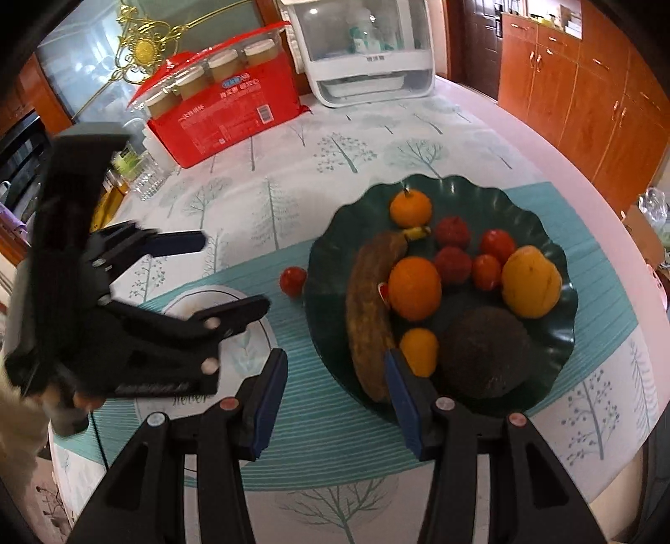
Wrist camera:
How far away from the viewer does the dark avocado at column 482, row 356 sit? No need to be exact. Reply in plain English.
=> It's 127mm away.
Which of the dark green scalloped plate at column 335, row 260 or the yellow fruit at column 531, row 280 is the shorter distance from the camera? Reply in plain English.
=> Going with the yellow fruit.
how far apart the dark avocado at column 482, row 356 and the brown banana at column 371, row 310
No need to be exact. Reply in plain English.
=> It comes to 78mm.
Say the depth of the brown banana at column 371, row 310. No need to be exact. Reply in plain English.
=> It's roughly 170mm from the lens.
what is the distance from camera to point column 509, row 111 minus the distance to point column 265, row 207
No need to be exact. Reply in plain English.
=> Something like 988mm.
Find the real distance, not the image one, between the yellow fruit at column 531, row 280 and point column 414, row 167. No need to be exact. Reply in plain English.
=> Around 213mm, point to point.
So how far away from us is point column 414, row 167 in this picture? No need to be exact. Reply in plain English.
=> The depth is 290mm.
